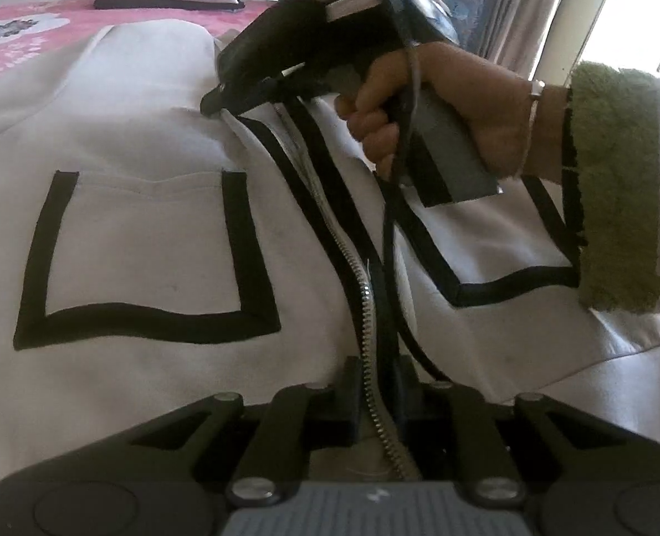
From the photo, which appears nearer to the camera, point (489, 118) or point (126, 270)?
point (126, 270)

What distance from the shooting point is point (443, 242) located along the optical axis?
0.231m

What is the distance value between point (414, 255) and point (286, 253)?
7.0 cm

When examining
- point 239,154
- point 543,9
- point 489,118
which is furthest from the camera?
point 543,9

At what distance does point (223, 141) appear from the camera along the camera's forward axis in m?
0.270

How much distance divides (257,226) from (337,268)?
0.049 m

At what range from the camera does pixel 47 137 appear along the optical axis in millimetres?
215

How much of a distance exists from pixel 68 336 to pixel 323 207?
151 millimetres

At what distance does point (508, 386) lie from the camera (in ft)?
0.526

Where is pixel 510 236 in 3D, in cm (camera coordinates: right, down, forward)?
(11.6, -2.1, 25.0)

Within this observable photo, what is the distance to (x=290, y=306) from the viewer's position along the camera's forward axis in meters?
0.177

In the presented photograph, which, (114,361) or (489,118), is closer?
(114,361)

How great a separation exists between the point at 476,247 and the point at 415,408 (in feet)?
0.525

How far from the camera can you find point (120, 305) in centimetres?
15.2

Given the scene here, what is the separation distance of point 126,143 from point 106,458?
231mm

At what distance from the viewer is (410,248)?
0.225m

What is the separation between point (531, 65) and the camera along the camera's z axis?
55.66 inches

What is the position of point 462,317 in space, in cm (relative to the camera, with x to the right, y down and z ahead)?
(6.3, 2.4, 19.0)

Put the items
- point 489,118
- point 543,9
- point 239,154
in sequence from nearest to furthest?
point 489,118 < point 239,154 < point 543,9

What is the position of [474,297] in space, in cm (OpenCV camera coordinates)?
(7.4, 1.5, 20.3)

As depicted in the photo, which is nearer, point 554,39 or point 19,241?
point 19,241

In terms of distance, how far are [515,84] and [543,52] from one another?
1.817 meters

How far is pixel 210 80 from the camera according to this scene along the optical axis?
34.2cm
